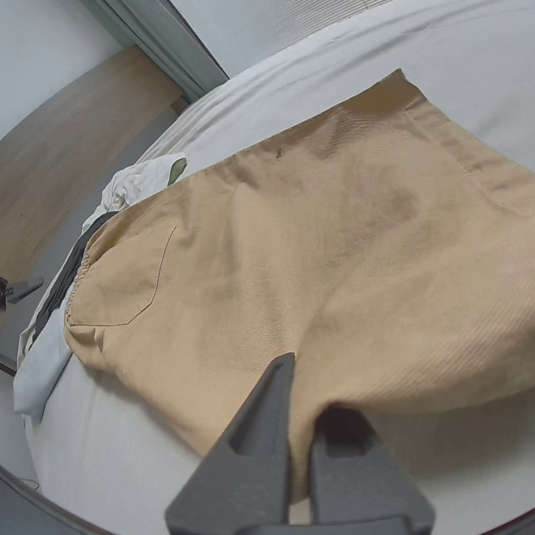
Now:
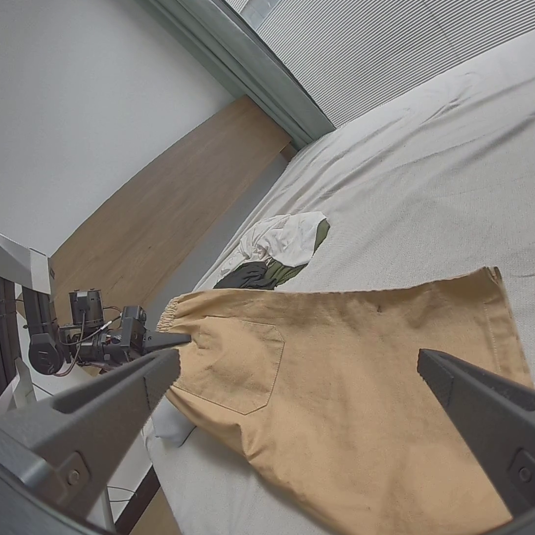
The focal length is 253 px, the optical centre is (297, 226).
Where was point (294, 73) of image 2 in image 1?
[189, 21]
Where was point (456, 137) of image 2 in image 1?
[326, 62]
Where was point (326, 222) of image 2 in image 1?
[184, 161]
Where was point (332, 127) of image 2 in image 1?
[226, 79]
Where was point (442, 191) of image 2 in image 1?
[293, 107]
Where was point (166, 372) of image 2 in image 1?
on the gripper
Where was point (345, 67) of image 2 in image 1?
[242, 15]
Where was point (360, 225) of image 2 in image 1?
[211, 156]
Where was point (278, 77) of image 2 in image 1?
[169, 23]
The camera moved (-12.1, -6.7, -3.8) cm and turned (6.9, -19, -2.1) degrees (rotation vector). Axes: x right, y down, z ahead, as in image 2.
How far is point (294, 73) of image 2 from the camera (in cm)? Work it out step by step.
In image 1: (189, 21)
Lens distortion: too large to triangulate
Depth ~ 127.5 cm
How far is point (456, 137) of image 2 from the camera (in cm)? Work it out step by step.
In image 1: (326, 62)
Lens distortion: too large to triangulate
Depth ~ 44.4 cm
